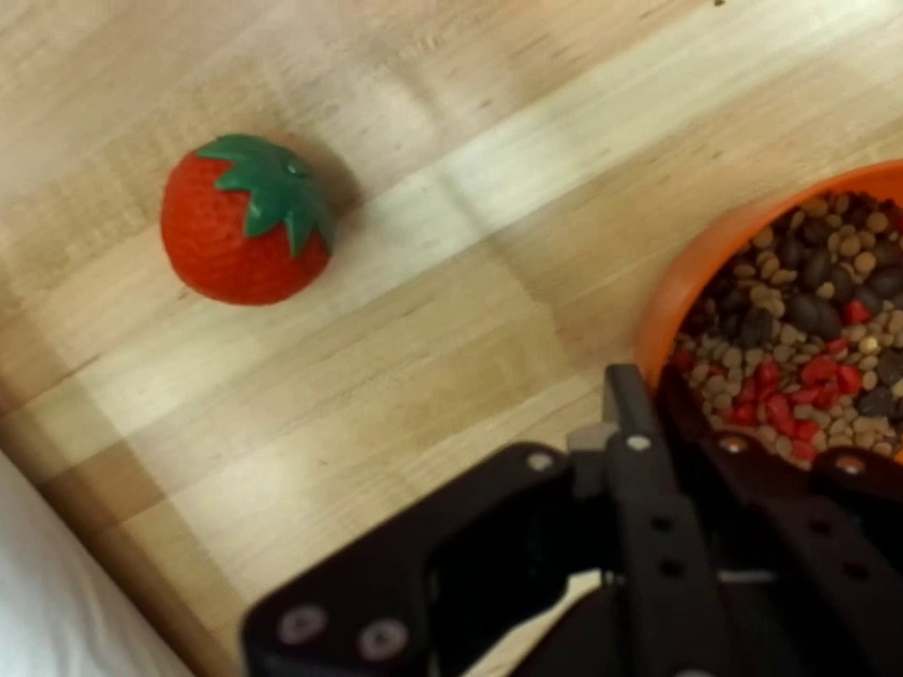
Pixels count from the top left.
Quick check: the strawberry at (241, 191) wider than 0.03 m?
Yes.
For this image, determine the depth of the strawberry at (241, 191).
It's roughly 0.169 m from the lens.
